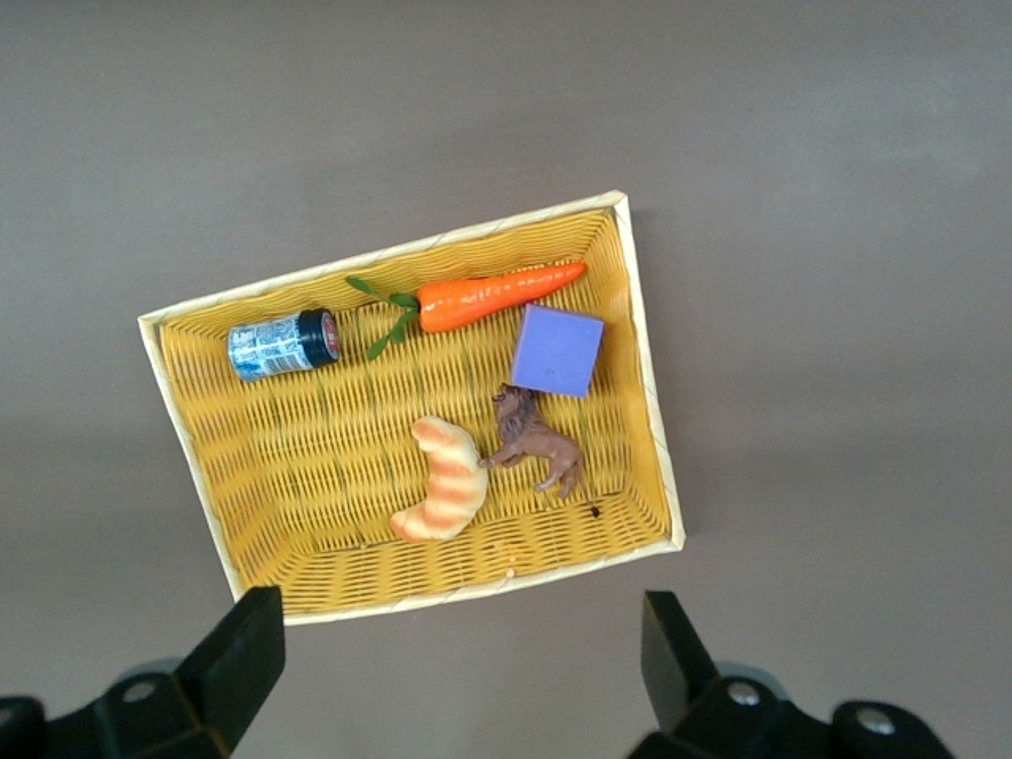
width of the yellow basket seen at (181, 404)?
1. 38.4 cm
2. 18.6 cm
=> 1
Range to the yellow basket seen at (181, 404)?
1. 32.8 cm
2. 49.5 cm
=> 2
